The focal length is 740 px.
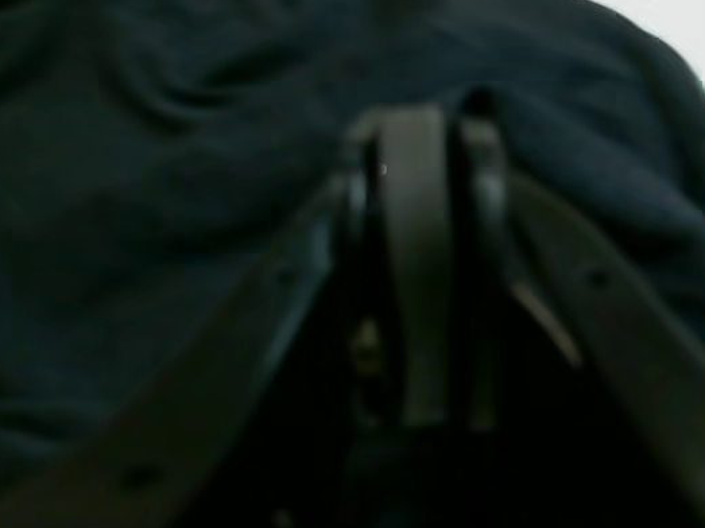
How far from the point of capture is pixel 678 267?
162 mm

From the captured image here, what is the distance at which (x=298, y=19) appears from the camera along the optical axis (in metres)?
0.243

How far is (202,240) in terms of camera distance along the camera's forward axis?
8.72 inches

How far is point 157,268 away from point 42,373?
0.041 m

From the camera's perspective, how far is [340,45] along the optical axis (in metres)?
0.234

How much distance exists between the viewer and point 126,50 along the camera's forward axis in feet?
0.856

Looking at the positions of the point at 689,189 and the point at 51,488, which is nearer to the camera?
the point at 51,488

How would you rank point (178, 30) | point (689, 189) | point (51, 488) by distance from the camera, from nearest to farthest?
1. point (51, 488)
2. point (689, 189)
3. point (178, 30)

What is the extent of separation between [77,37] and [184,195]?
9.1 cm

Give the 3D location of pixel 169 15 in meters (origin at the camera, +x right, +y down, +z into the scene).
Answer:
(-0.063, -0.088, 0.266)

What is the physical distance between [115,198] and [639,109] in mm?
158

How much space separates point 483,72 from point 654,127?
0.051 m

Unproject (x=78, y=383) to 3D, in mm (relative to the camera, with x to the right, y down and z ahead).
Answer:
(-72, 31, 211)

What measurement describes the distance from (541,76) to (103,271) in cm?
13.9

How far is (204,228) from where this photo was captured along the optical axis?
0.221m

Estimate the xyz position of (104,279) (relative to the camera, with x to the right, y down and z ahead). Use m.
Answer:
(-0.071, 0.004, 0.226)

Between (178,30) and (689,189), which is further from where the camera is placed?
(178,30)

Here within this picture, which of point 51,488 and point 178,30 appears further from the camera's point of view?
point 178,30

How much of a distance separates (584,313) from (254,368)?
0.033m

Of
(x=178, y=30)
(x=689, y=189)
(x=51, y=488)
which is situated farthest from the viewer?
(x=178, y=30)

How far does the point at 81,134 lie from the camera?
25.5 cm

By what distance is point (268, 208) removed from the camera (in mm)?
217

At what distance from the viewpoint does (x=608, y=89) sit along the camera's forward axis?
0.204 m
